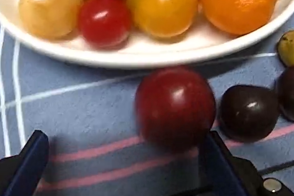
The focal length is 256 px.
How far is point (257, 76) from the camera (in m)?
0.137
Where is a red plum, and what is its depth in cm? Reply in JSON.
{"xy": [174, 108], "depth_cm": 9.9}
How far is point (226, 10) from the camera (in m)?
0.117
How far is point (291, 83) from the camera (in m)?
0.115
